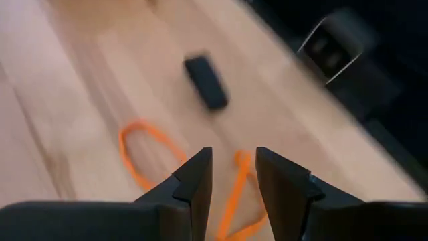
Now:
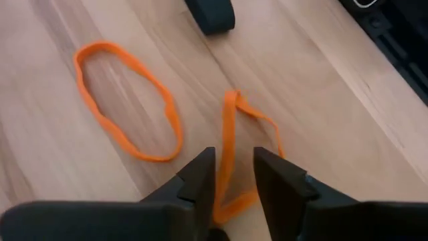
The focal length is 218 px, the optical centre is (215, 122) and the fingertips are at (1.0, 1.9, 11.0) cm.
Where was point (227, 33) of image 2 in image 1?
[224, 108]
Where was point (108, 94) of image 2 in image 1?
[142, 159]
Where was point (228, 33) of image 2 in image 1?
[225, 108]
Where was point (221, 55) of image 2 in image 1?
[220, 125]
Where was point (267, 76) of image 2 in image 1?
[256, 139]
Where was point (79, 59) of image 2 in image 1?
[122, 135]
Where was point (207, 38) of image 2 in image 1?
[210, 113]
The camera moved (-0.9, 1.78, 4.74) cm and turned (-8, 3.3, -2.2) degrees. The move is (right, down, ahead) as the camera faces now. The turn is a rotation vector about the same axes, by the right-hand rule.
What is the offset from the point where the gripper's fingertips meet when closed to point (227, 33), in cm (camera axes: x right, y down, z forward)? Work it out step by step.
Same point in image 1: (224, 108)
Lens distortion: small
With the camera's turn undone = (224, 108) rotated by (8, -3.3, 2.2) degrees = (213, 77)
Disparity in y = 77 - 33 = 44 px
Pixels from centre = 77 - 122 = -45 px
Depth = (focal length · move down - pixels from centre · move ahead) / disparity = (218 · 1.78 - (-45) · 4.74) / 44 = (388.04 - (-213.3)) / 44 = 601.34 / 44 = 13.7 cm
Right of the camera = (x - centre x) · depth / focal length = (227 - 215) · 13.7 / 218 = 0.8 cm
Down from the camera = (y - centre y) · depth / focal length = (33 - 122) · 13.7 / 218 = -5.6 cm
From the fingertips = (right, down, depth) - fingertips = (0.8, -5.6, 13.7) - (1.0, 1.9, 11.0) = (-0.2, -7.5, 2.7) cm
Between the fingers? no
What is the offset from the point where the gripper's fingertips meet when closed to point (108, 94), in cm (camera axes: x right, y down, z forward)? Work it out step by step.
Same point in image 1: (142, 159)
Lens distortion: small
With the camera's turn undone = (142, 159) rotated by (8, -3.3, 2.2) degrees = (128, 126)
Disparity in y = 126 - 94 = 32 px
Pixels from centre = 126 - 122 = 4 px
Depth = (focal length · move down - pixels from centre · move ahead) / disparity = (218 · 1.78 - 4 · 4.74) / 32 = (388.04 - 18.96) / 32 = 369.08 / 32 = 11.5 cm
Right of the camera = (x - centre x) · depth / focal length = (108 - 215) · 11.5 / 218 = -5.6 cm
Down from the camera = (y - centre y) · depth / focal length = (94 - 122) · 11.5 / 218 = -1.5 cm
From the fingertips = (right, down, depth) - fingertips = (-5.6, -1.5, 11.5) - (1.0, 1.9, 11.0) = (-6.6, -3.4, 0.5) cm
Between the fingers? no
